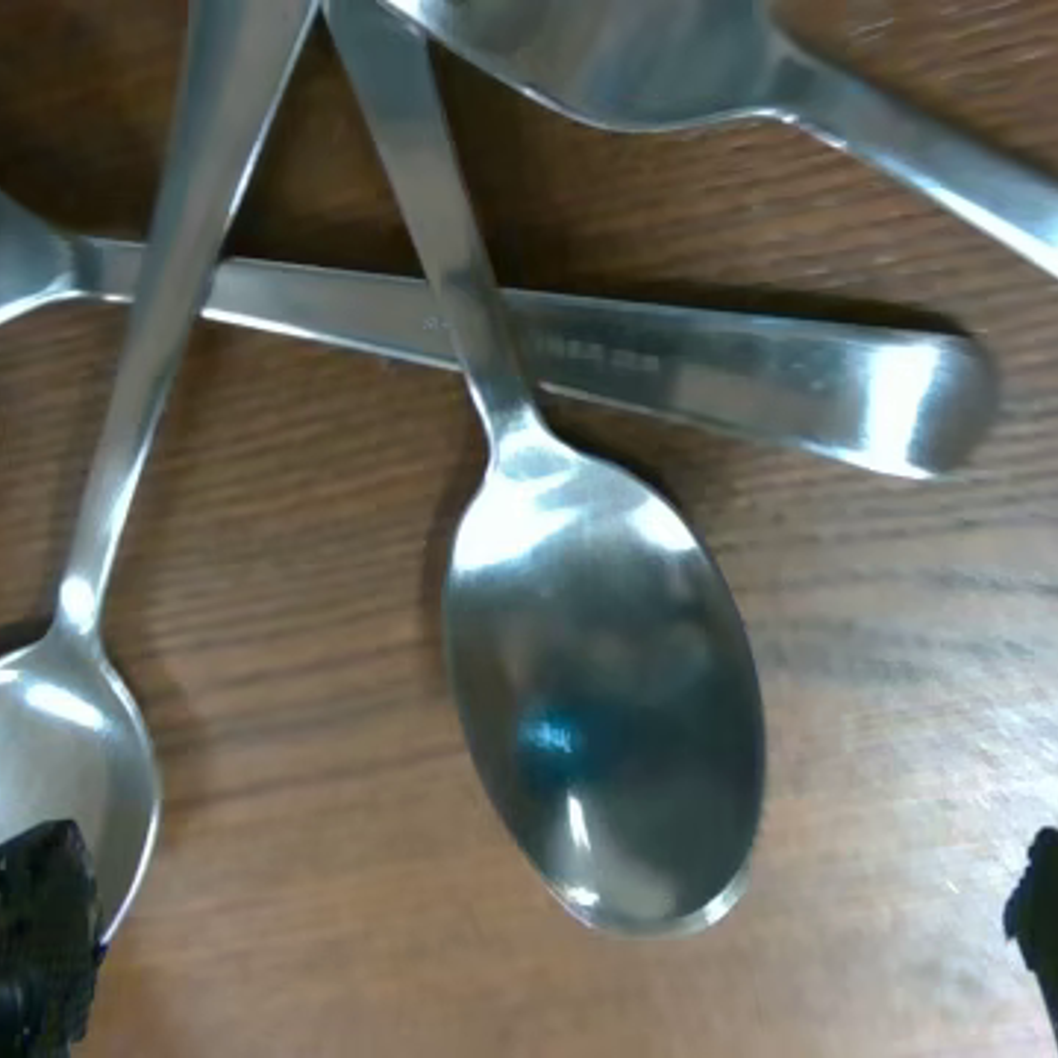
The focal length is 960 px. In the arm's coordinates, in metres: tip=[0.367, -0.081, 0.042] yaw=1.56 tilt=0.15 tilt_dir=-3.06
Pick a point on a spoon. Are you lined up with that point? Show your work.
Spoon: pixel (601, 662)
Where the gripper would land: (559, 713)
Gap right in the image ~ 0.005 m
Gap up in the image ~ 0.006 m
Image right, in the arm's axes = (cos(yaw), sin(yaw)) = (cos(1.56), sin(1.56)) = (0.011, 1.000)
Image up, in the arm's axes = (-sin(yaw), cos(yaw)) = (-1.000, 0.011)
Move = gap right * image right + gap up * image up = 0.005 * (0.011, 1.000) + 0.006 * (-1.000, 0.011) = (-0.006, 0.005) m
Target = tip + move = (0.367, -0.081) + (-0.006, 0.005) = (0.361, -0.076) m
Length of the move = sqrt((-0.006)**2 + 0.005**2) = 0.008 m
Lined up (within 0.02 m)? 0.008 < 0.02, so yes
